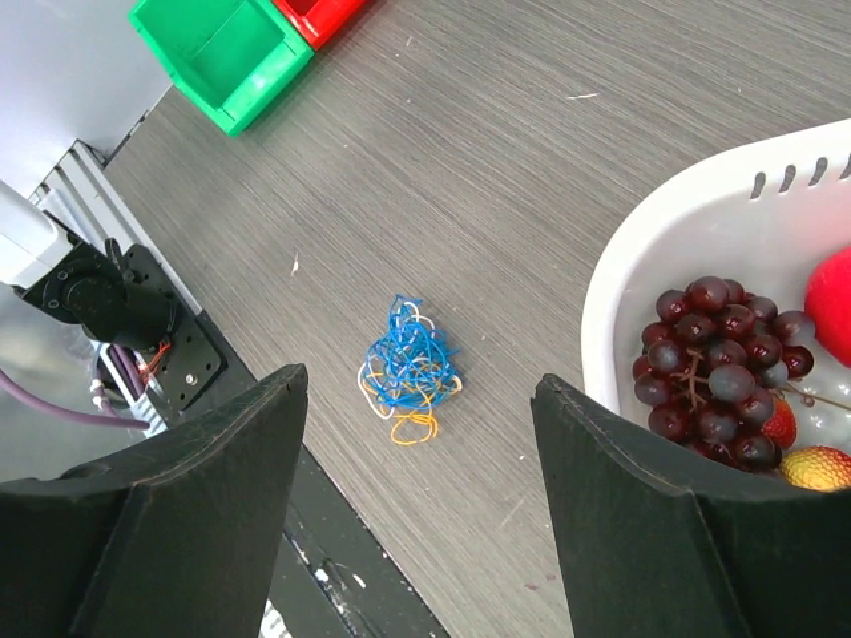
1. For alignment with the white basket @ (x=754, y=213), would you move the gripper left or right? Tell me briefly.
My answer: right.
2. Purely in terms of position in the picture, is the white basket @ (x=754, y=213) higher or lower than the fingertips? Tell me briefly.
The white basket @ (x=754, y=213) is higher in the picture.
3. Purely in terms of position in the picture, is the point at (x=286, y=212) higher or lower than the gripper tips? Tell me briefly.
The point at (x=286, y=212) is higher in the picture.
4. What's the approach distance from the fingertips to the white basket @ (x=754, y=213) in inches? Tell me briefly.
Approximately 4.8 in.
